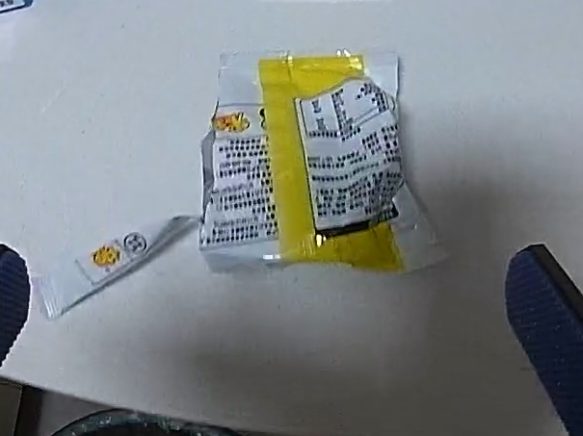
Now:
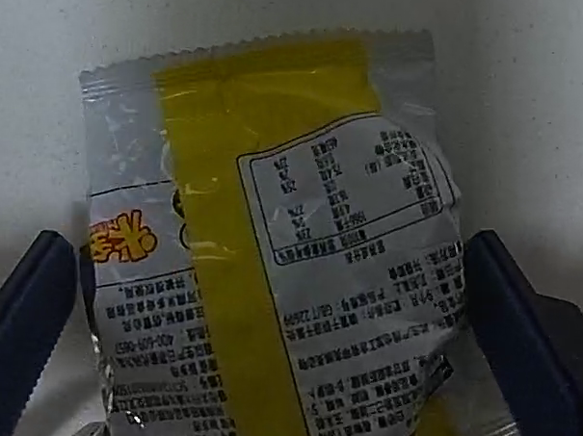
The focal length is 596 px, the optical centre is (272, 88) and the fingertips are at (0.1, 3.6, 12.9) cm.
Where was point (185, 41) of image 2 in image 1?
[273, 54]
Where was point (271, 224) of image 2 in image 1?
[307, 124]
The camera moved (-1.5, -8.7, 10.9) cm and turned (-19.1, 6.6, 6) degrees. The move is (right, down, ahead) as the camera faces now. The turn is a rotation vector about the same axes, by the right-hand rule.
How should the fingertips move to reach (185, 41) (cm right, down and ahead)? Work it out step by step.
Same point in image 1: (273, 54)
Lens distortion: small
Corrected for the turn = (273, 54) rotated by (19.1, -6.6, -6) degrees = (186, -154)
Shift in y = -154 − 41 = -195 px
Pixels from centre = -154 − 88 = -242 px
Depth = (focal length × move down − pixels from centre × move ahead) ÷ shift = (596 × (-8.7) − (-242) × 10.9) ÷ (-195) = (-5185.2 − (-2637.8)) ÷ (-195) = -2547.4 ÷ (-195) = 13.1 cm
Right of the camera = (x − centre x) × depth ÷ focal length = (185 − 272) × 13.1 ÷ 596 = -1.9 cm
Down from the camera = (y − centre y) × depth ÷ focal length = (41 − 88) × 13.1 ÷ 596 = -1.0 cm
Offset = (right, down, depth) − fingertips = (-1.9, -1.0, 13.1) − (0.1, 3.6, 12.9) = (-2.0, -4.6, 0.2) cm
Between the fingers? no
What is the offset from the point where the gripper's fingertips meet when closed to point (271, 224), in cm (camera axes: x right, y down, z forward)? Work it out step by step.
Same point in image 1: (307, 124)
Lens distortion: small
Corrected for the turn = (307, 124) rotated by (19.1, -6.6, -6) degrees = (231, -79)
Shift in y = -79 − 224 = -303 px
Pixels from centre = -79 − 88 = -167 px
Depth = (focal length × move down − pixels from centre × move ahead) ÷ shift = (596 × (-8.7) − (-167) × 10.9) ÷ (-303) = (-5185.2 − (-1820.3)) ÷ (-303) = -3364.9 ÷ (-303) = 11.1 cm
Right of the camera = (x − centre x) × depth ÷ focal length = (271 − 272) × 11.1 ÷ 596 = 0.0 cm
Down from the camera = (y − centre y) × depth ÷ focal length = (224 − 88) × 11.1 ÷ 596 = 2.5 cm
Offset = (right, down, depth) − fingertips = (0.0, 2.5, 11.1) − (0.1, 3.6, 12.9) = (-0.1, -1.1, -1.8) cm
Between the fingers? maybe
